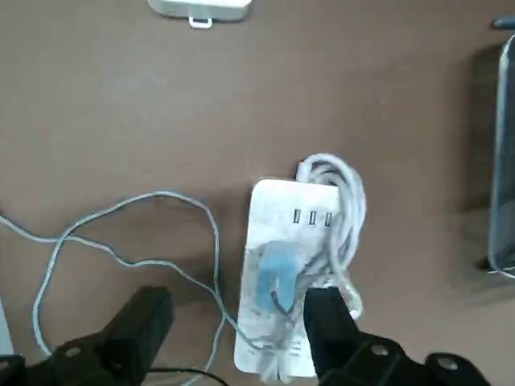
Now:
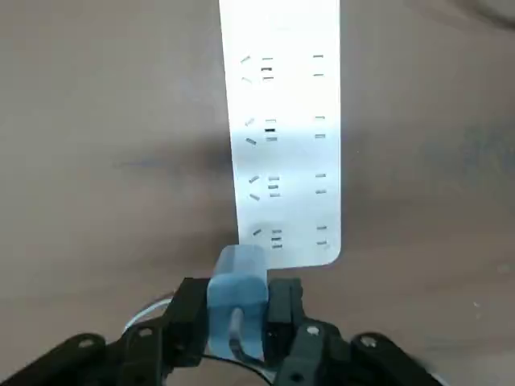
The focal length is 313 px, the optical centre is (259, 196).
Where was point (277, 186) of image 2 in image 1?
out of view
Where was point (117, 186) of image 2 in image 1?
out of view
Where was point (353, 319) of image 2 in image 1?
[270, 103]
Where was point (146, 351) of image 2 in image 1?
on the gripper
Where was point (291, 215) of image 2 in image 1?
out of view
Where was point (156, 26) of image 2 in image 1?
out of view
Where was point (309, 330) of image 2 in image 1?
on the gripper
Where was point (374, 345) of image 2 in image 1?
on the gripper
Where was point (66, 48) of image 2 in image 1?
out of view
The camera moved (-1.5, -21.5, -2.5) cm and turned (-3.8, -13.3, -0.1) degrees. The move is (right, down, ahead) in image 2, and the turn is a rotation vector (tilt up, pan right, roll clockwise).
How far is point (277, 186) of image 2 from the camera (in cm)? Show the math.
In image 1: out of view, so can't triangulate
Depth by eye ≈ 23.3 cm
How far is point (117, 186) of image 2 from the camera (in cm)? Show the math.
In image 1: out of view, so can't triangulate
Depth by eye ≈ 24.4 cm
